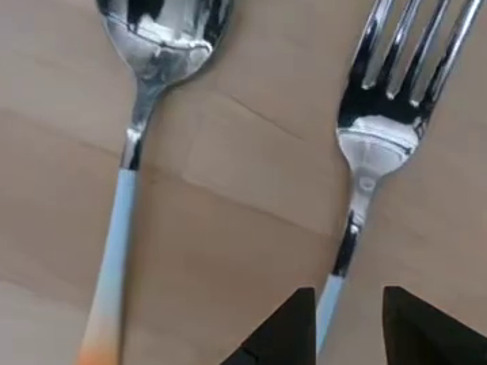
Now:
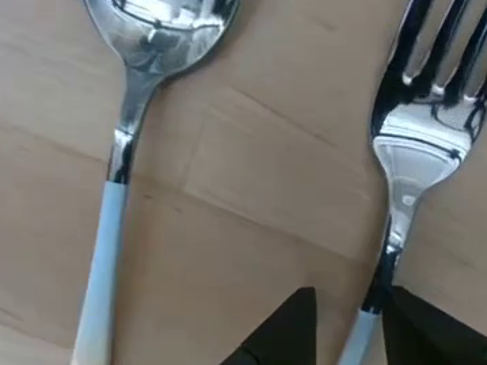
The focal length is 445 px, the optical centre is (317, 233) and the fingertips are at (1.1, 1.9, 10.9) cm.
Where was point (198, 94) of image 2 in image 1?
[194, 98]
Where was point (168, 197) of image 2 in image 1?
[171, 183]
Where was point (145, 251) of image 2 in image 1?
[151, 227]
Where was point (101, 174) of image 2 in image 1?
[115, 164]
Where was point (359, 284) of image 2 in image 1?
[328, 254]
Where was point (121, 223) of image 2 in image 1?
[132, 204]
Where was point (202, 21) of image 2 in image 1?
[197, 42]
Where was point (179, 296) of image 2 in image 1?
[180, 265]
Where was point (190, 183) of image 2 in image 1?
[187, 171]
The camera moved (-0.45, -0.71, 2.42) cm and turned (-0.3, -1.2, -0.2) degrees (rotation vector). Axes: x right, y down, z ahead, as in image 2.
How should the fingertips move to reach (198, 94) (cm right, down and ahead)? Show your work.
Match in image 1: (194, 98)
Lens distortion: small
With the camera's turn undone = (194, 98) rotated by (0.3, 1.2, 0.2) degrees = (204, 96)
Shift in x = 204 - 198 = 6 px, too small to triangulate
Depth ≈ 10.3 cm
Right of the camera = (x - centre x) * depth / focal length = (198 - 317) * 10.3 / 445 = -2.8 cm
Down from the camera = (y - centre y) * depth / focal length = (94 - 233) * 10.3 / 445 = -3.2 cm
Offset = (right, down, depth) - fingertips = (-2.8, -3.2, 10.3) - (1.1, 1.9, 10.9) = (-3.9, -5.1, -0.6) cm
Between the fingers? no
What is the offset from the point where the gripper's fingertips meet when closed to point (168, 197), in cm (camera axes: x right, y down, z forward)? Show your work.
Match in image 1: (171, 183)
Lens distortion: small
With the camera's turn undone = (171, 183) rotated by (0.3, 1.2, 0.2) degrees = (181, 180)
Shift in y = 180 - 197 = -17 px
Pixels from centre = 180 - 233 = -53 px
Depth = (focal length * move down - pixels from centre * move ahead) / shift = (445 * (-0.71) - (-53) * 2.42) / (-17) = (-315.95 - (-128.26)) / (-17) = -187.69 / (-17) = 11.0 cm
Right of the camera = (x - centre x) * depth / focal length = (168 - 317) * 11.0 / 445 = -3.7 cm
Down from the camera = (y - centre y) * depth / focal length = (197 - 233) * 11.0 / 445 = -0.9 cm
Offset = (right, down, depth) - fingertips = (-3.7, -0.9, 11.0) - (1.1, 1.9, 10.9) = (-4.8, -2.8, 0.1) cm
Between the fingers? no
